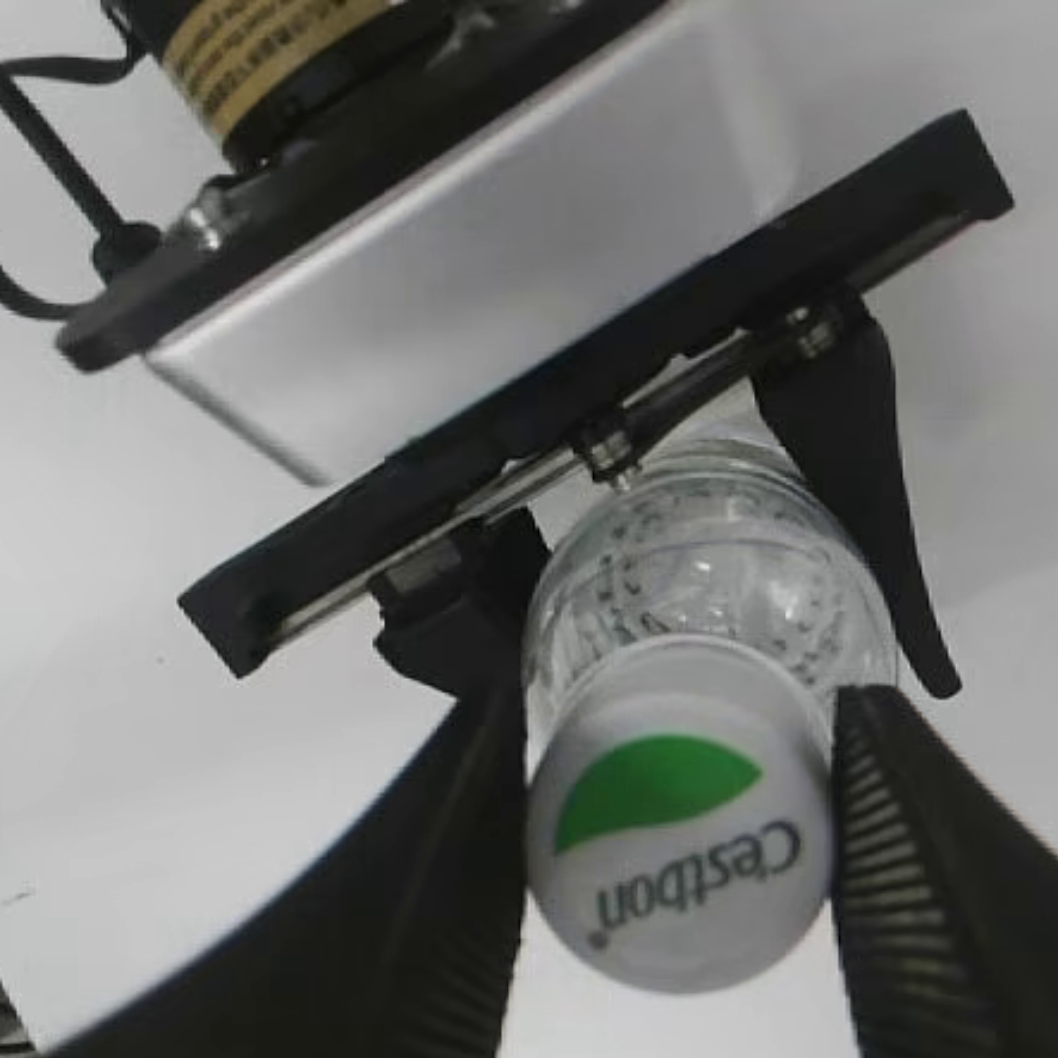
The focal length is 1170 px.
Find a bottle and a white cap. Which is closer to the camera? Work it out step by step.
Bottle: pixel (708, 607), depth: about 16.3 cm
White cap: pixel (681, 829), depth: about 10.6 cm
Depths: 10.6 < 16.3
Closer: white cap
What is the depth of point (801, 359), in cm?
19.1
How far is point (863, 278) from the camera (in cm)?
20.0
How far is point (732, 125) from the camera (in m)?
0.117
